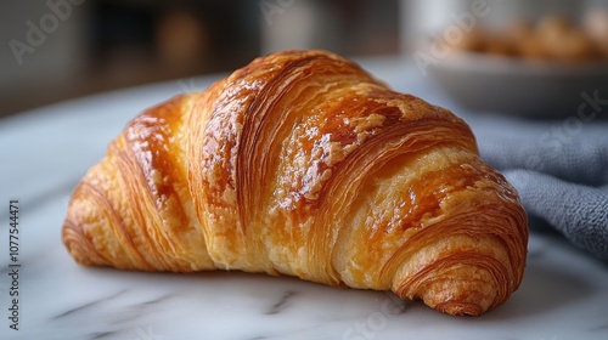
Prompt: What's the depth to the golden brown croissant located at (307, 190)?
Response: 36.3cm

Prompt: how far between the point at (573, 230) and the golden brown croissant located at (307, 190)
Response: 9.4cm

Prompt: Give me the depth of the point at (180, 221).
Response: 37.8cm

Prompt: Q: distance between the point at (180, 221) and the point at (200, 129)?
Response: 3.0cm

